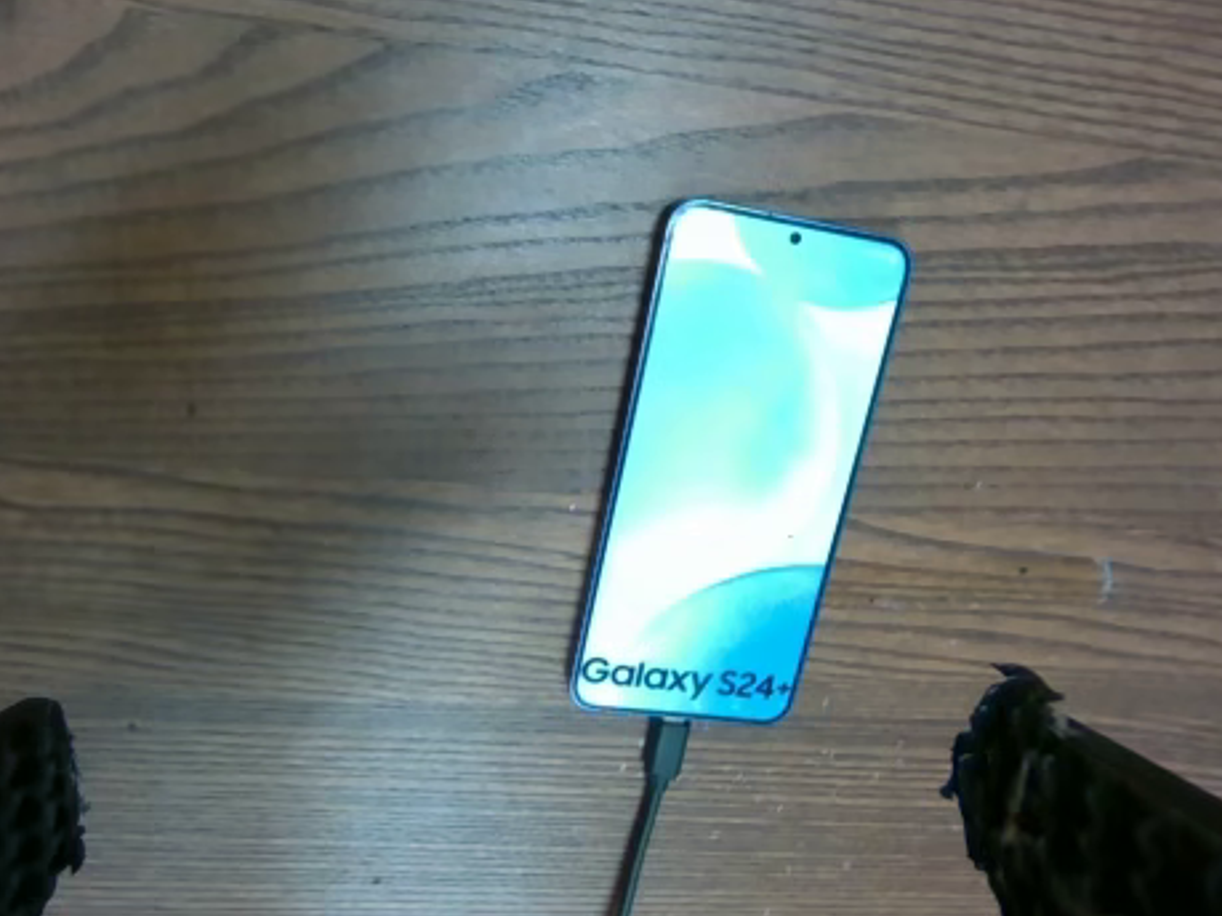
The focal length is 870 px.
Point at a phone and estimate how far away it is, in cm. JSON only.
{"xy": [776, 291], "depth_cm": 24.7}
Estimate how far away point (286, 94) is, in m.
0.226
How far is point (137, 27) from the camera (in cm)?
21.8
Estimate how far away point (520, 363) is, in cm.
25.2
